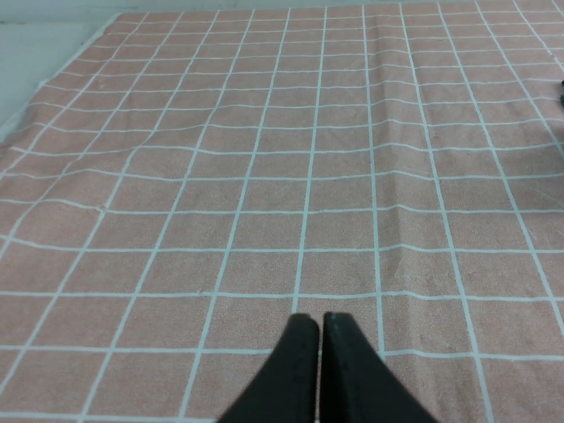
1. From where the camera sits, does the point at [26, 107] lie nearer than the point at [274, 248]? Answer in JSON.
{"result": false}
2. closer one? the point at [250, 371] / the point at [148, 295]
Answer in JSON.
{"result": "point at [250, 371]"}
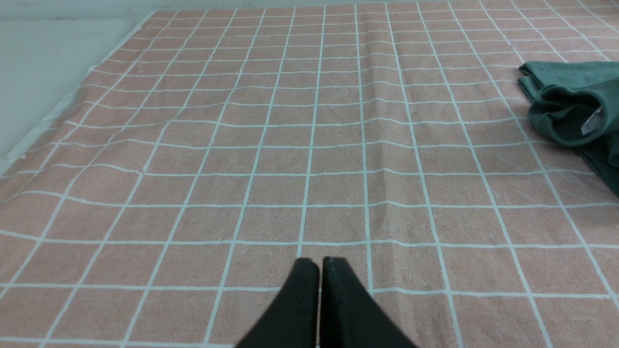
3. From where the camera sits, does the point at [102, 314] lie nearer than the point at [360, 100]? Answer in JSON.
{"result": true}
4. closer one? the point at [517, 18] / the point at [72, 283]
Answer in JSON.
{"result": "point at [72, 283]"}
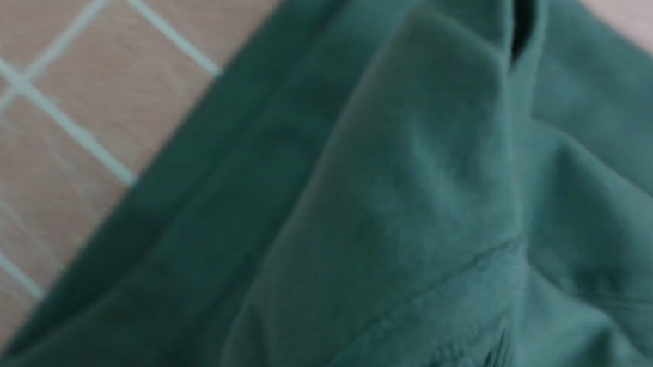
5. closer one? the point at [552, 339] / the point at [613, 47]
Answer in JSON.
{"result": "point at [552, 339]"}
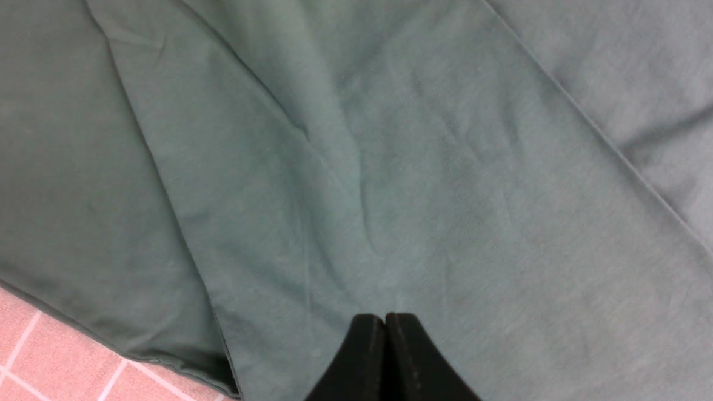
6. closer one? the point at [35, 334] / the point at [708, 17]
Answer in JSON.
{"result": "point at [708, 17]"}
